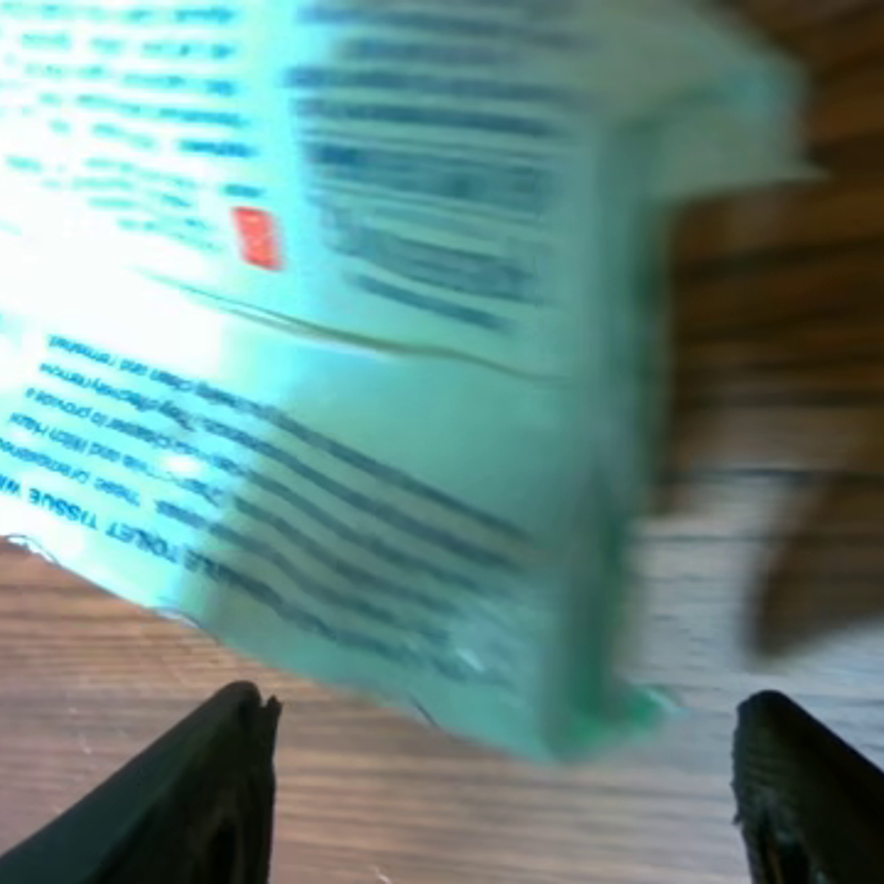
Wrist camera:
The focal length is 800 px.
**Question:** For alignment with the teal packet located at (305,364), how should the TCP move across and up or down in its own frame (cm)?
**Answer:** left 2.5; up 4.1

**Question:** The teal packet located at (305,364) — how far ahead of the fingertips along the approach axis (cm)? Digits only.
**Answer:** 1.3

